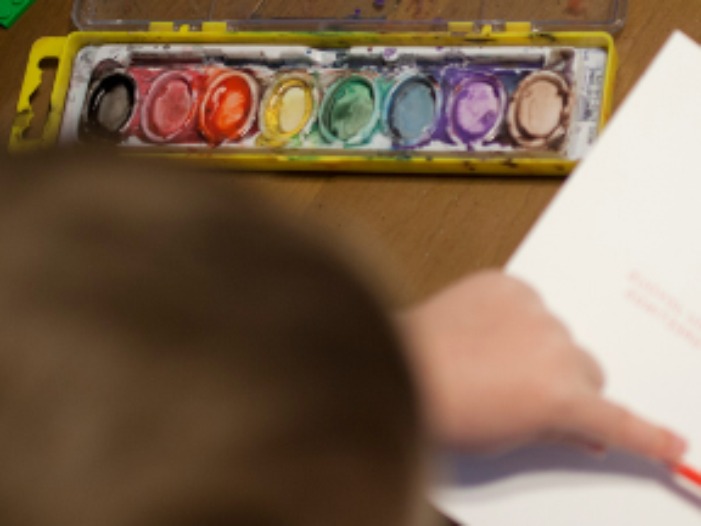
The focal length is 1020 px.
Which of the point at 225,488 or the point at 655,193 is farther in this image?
the point at 655,193

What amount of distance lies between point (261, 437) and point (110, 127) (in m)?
0.38

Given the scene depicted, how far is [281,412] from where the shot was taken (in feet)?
0.89

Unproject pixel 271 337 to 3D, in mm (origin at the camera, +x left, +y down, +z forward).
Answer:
(19, 19, 276)

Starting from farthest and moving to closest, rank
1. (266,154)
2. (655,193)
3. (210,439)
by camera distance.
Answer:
(266,154) > (655,193) > (210,439)

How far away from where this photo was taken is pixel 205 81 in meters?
0.61

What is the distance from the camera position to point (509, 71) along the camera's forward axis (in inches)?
21.4

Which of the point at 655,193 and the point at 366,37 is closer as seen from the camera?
the point at 655,193

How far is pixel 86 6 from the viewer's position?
66cm

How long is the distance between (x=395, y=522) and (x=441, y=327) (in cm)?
18

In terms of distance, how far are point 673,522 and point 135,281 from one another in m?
0.28

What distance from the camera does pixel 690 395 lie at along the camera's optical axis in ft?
1.48

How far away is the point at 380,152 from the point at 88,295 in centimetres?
29

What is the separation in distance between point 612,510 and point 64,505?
263 millimetres

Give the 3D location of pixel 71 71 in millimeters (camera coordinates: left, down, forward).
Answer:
(152, -109, 638)

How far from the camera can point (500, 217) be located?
521 mm

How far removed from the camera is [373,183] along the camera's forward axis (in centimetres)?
56

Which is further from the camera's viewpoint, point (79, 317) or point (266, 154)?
point (266, 154)

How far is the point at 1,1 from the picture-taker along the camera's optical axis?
27.0 inches

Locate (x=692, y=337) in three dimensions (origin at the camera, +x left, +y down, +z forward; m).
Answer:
(-0.16, 0.04, 0.46)

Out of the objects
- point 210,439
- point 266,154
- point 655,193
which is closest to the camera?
point 210,439

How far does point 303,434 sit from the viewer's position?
0.90 ft

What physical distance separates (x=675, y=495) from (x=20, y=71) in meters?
0.46
